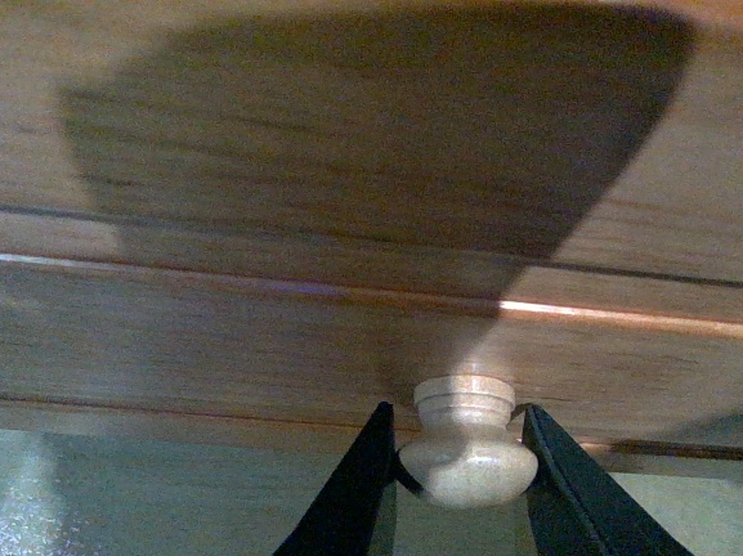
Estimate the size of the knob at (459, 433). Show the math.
Physical size ~ 2.2 cm
Endpoints: (440, 377), (484, 507)
Apparent size = sqrt((484 - 440)**2 + (507 - 377)**2) = 137 px
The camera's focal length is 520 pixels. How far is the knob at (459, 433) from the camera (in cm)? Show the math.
Distance from the camera = focal length * physical size / apparent size = 520 * 2.2 / 137 = 8.4 cm
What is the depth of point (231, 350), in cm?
8.2
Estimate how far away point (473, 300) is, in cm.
6.8
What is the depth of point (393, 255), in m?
0.06
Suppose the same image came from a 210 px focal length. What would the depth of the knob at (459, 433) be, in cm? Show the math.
Distance from the camera = focal length * physical size / apparent size = 210 * 2.2 / 137 = 3.4 cm
